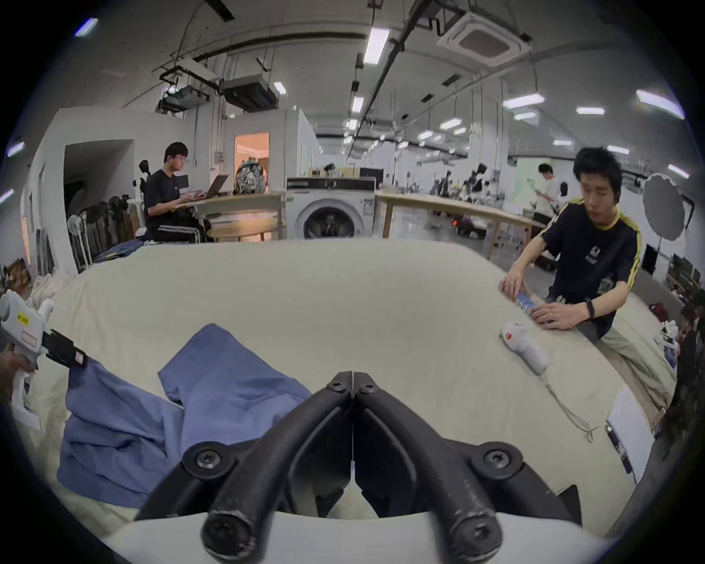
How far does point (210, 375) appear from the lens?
0.814 feet

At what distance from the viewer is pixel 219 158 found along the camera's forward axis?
4.591 meters

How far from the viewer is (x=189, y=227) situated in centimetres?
134.9

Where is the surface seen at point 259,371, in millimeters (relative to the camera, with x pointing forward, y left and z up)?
(269, 137, -131)

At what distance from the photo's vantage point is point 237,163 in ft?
17.083

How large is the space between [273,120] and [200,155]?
229.0 centimetres

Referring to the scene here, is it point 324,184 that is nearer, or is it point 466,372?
point 466,372

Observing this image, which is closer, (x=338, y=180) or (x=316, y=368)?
(x=316, y=368)

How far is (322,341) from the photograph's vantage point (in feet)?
1.135

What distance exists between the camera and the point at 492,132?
165.35 inches

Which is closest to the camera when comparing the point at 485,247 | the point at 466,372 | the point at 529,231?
the point at 466,372

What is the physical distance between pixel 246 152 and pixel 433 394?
7703 mm

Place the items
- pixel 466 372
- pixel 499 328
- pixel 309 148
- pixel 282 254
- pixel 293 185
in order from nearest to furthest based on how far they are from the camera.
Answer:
pixel 466 372
pixel 499 328
pixel 282 254
pixel 293 185
pixel 309 148

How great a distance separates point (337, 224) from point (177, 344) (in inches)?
52.32

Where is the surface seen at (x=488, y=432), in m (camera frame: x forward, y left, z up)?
(0.187, -0.178, -0.196)

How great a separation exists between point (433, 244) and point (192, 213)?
6.188ft

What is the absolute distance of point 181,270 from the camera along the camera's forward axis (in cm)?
54.9

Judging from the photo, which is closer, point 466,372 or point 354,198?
point 466,372

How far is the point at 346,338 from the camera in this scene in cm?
35.6

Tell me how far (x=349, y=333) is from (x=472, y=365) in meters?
0.224

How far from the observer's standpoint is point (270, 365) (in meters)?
0.289

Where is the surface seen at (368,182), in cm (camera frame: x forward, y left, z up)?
(125.3, -10.4, 64.7)

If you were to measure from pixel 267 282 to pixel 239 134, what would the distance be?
22.104 feet
